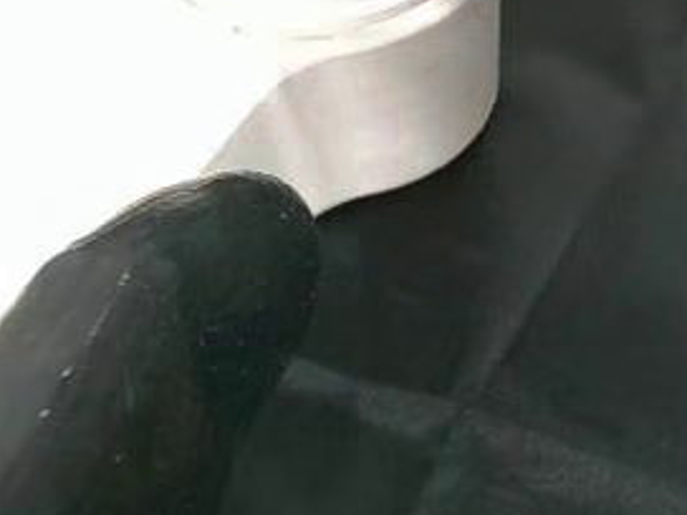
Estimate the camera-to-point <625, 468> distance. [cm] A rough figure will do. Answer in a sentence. That's 14 cm.
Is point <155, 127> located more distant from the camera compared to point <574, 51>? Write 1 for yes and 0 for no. 0
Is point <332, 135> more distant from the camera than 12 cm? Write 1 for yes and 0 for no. 1
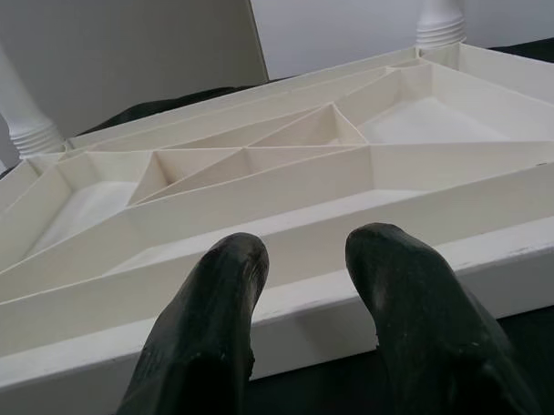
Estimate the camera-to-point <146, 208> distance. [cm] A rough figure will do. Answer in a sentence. That's 19 cm.
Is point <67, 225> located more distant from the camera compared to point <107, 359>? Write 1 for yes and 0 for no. 1
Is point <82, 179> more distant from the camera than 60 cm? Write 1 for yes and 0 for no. 0
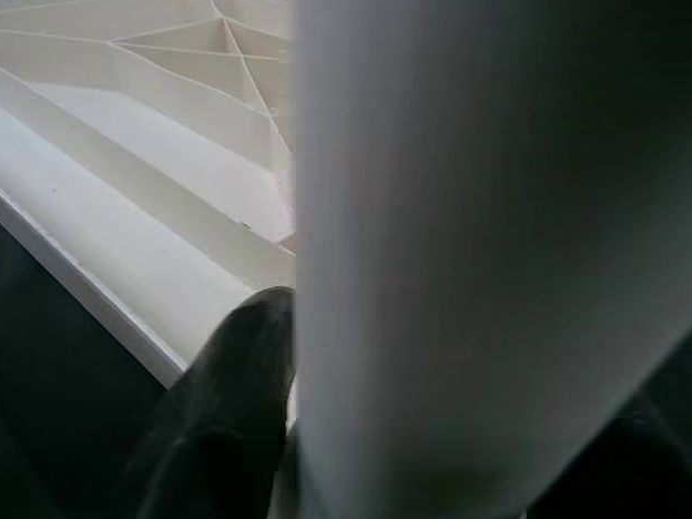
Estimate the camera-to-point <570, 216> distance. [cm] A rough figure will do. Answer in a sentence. That's 8 cm.
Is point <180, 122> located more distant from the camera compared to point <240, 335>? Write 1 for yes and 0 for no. 1
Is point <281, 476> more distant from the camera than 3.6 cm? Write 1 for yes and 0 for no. 1
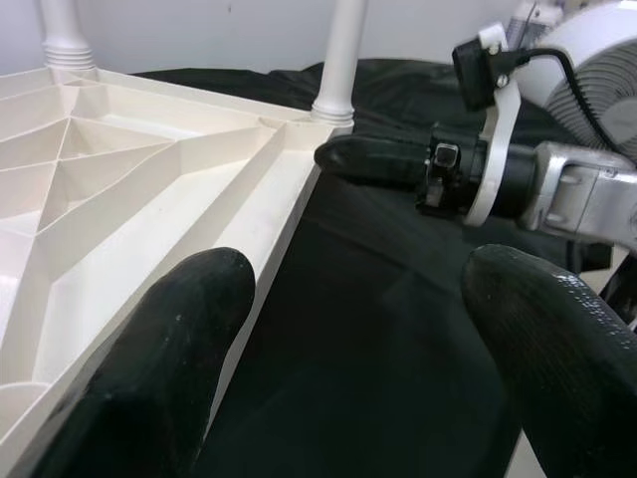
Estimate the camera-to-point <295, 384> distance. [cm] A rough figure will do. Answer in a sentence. That's 22 cm.
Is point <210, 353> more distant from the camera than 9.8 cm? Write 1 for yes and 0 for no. 0
